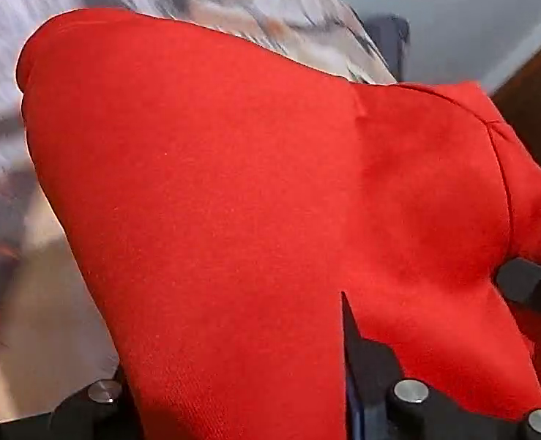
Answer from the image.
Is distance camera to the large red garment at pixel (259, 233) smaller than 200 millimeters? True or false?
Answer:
true
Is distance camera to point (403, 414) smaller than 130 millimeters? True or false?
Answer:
true
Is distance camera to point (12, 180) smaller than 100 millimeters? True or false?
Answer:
false
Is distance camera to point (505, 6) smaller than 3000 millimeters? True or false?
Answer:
true
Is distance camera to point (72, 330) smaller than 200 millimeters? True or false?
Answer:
false
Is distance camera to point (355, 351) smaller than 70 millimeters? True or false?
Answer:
false
